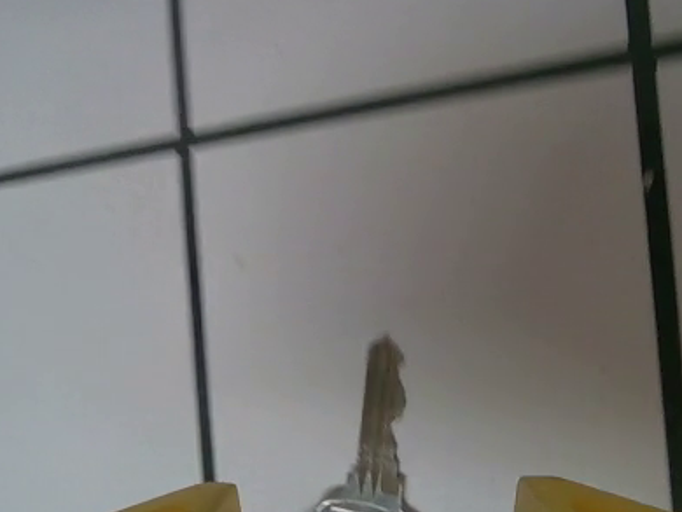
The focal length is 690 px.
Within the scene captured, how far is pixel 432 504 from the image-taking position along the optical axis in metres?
0.136

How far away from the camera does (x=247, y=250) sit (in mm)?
155

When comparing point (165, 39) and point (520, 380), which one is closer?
point (520, 380)

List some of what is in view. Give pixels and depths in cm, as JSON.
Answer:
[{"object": "white table", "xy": [415, 9], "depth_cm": 13.7}, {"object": "key", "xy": [376, 428], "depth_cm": 14.1}]

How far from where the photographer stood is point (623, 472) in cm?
12.0

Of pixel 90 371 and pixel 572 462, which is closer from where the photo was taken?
pixel 572 462

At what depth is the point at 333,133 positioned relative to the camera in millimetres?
145

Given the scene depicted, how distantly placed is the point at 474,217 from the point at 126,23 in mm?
100

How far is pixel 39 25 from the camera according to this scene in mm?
184

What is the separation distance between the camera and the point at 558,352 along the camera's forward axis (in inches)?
4.92

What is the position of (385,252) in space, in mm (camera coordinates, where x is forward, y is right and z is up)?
(140, 9, 1)

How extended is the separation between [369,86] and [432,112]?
0.015 metres

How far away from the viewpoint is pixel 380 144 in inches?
5.54

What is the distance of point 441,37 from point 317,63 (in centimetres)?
2.8

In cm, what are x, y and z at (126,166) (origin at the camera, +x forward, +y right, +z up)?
(17.0, -5.2, 2.2)

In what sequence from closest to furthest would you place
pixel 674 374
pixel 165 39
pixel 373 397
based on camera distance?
pixel 674 374, pixel 373 397, pixel 165 39

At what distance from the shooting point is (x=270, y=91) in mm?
152

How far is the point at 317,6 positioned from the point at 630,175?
0.073 m
